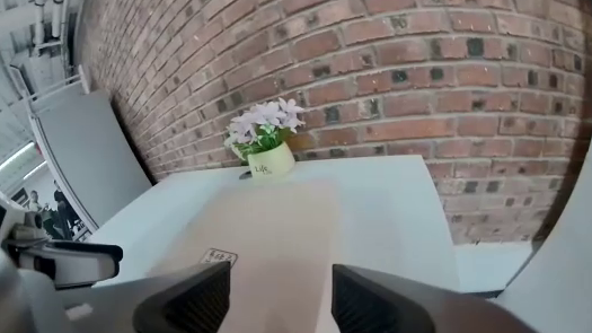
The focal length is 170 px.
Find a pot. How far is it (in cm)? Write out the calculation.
Pixel: (270, 161)
Endpoints: (251, 170), (292, 155)
Apparent size = sqrt((292 - 251)**2 + (170 - 155)**2) = 44 px
Physical size ~ 11.7 cm
Depth = focal length * physical size / apparent size = 170 * 11.7 / 44 = 45.2 cm
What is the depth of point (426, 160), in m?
0.348
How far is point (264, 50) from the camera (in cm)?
37.7
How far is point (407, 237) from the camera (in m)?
0.187
